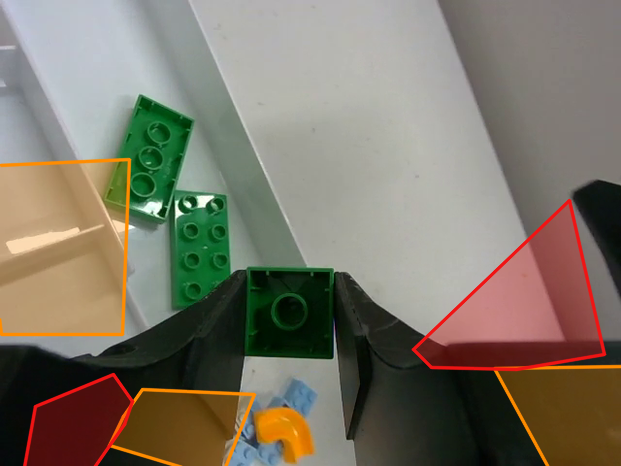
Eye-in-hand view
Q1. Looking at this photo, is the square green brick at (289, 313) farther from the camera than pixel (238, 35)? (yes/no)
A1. no

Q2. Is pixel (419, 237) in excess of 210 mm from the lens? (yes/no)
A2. yes

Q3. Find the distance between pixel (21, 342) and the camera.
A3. approx. 161 mm

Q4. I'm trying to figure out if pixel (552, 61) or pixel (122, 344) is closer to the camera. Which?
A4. pixel (122, 344)

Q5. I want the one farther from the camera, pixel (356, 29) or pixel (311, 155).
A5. pixel (356, 29)

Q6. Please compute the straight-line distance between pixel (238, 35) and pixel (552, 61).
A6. approx. 376 mm

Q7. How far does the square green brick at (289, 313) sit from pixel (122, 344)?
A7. approx. 72 mm

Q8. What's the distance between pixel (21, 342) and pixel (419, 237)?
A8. approx. 295 mm

